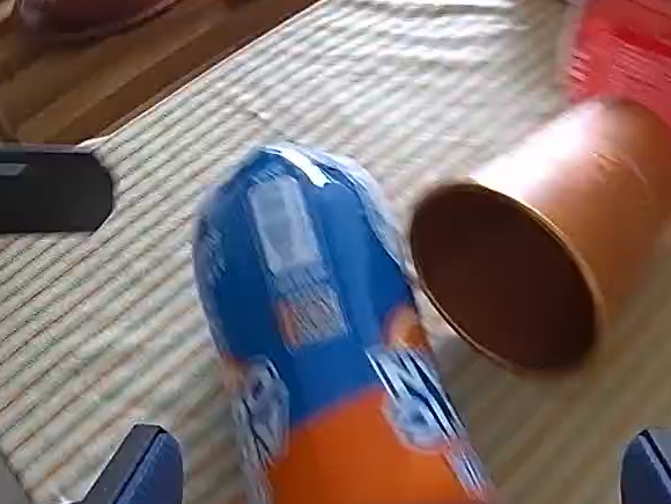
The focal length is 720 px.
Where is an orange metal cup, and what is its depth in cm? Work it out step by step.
Location: (526, 250)
Opposite edges: (466, 340), (615, 101)
Span in the image = sqrt((615 - 466)^2 + (340 - 101)^2) = 282 px
Actual span: about 9.9 cm
Depth = focal length * actual span / span in the image = 720 * 9.9 / 282 = 25.3 cm
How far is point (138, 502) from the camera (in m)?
0.097
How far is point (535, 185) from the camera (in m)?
0.200
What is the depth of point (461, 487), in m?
0.161
